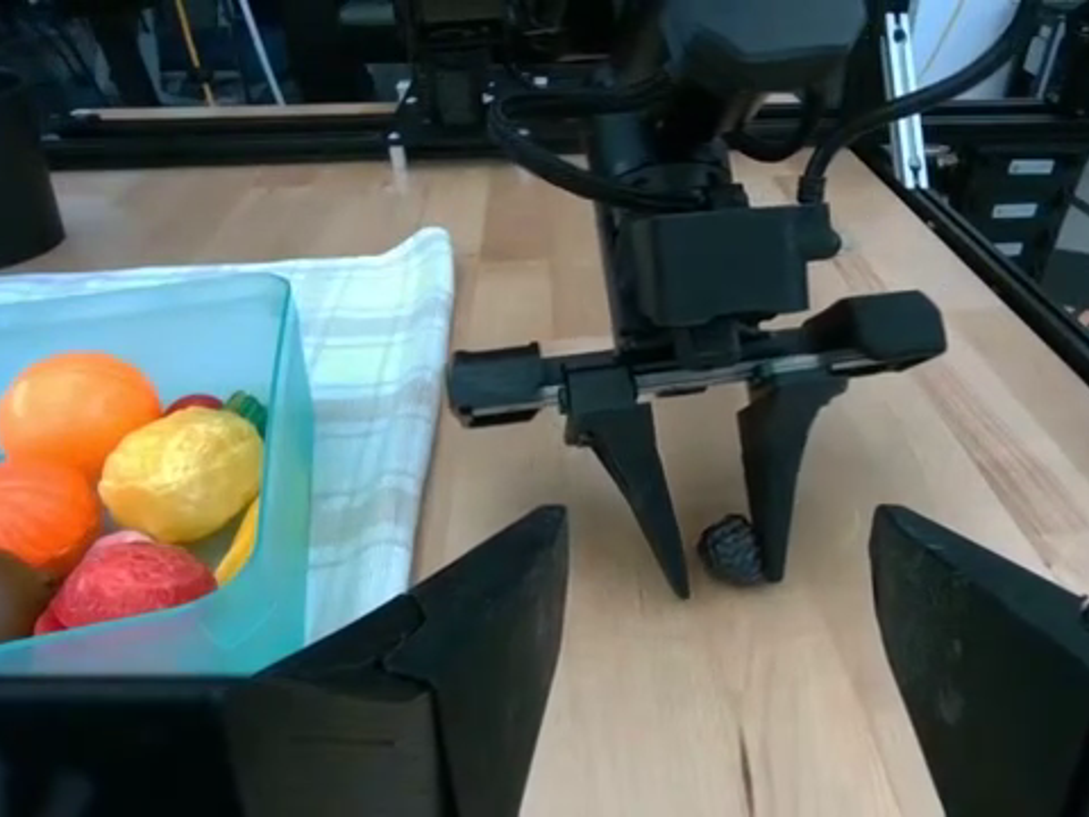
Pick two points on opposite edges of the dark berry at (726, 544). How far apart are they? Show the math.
Actual size ≈ 2.5 cm
Edge pixels: (720, 520), (738, 586)
Apparent size = sqrt((738 - 720)^2 + (586 - 520)^2) = 68 px
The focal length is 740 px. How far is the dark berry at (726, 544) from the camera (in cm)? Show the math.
Distance from the camera = focal length * actual size / apparent size = 740 * 2.5 / 68 = 27.2 cm
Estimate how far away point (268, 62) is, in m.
0.874
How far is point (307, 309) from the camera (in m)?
0.426
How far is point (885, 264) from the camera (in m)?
0.497
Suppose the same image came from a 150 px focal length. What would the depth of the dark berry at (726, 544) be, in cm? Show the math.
Distance from the camera = focal length * actual size / apparent size = 150 * 2.5 / 68 = 5.5 cm
